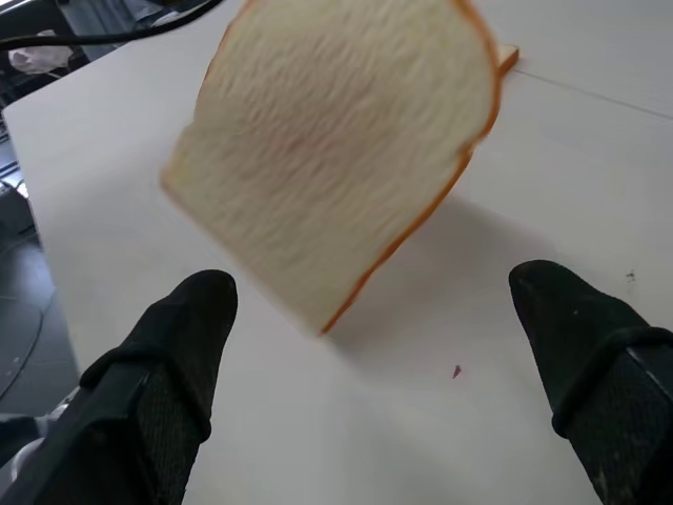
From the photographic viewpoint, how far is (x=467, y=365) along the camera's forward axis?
0.195m

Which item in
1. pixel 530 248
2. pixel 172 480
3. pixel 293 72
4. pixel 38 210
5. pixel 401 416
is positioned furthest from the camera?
pixel 38 210

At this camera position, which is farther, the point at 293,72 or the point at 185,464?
the point at 293,72

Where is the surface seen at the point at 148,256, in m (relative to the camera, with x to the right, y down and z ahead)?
(-0.131, 0.003, 0.296)

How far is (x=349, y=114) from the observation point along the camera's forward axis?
0.144m

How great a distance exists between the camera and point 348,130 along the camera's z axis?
0.146 meters

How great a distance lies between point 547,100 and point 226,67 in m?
0.248

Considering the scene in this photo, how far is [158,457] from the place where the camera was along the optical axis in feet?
0.202

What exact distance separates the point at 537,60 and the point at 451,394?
0.291 metres

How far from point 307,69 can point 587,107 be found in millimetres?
240

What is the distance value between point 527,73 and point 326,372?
287 mm

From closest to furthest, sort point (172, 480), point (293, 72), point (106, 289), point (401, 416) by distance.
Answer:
point (172, 480) → point (293, 72) → point (401, 416) → point (106, 289)

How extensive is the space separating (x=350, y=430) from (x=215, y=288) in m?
0.126

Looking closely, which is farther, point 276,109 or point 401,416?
point 401,416

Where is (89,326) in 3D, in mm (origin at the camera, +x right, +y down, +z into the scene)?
(-158, 49, 269)

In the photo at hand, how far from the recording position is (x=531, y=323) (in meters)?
0.092

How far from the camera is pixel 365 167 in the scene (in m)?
0.148

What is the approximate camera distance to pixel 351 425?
0.191 metres

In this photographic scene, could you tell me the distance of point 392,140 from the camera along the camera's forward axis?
0.140 m

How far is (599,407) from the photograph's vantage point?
0.067m

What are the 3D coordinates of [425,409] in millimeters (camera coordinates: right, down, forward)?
(42, 72, 187)

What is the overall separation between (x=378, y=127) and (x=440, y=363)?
117 mm
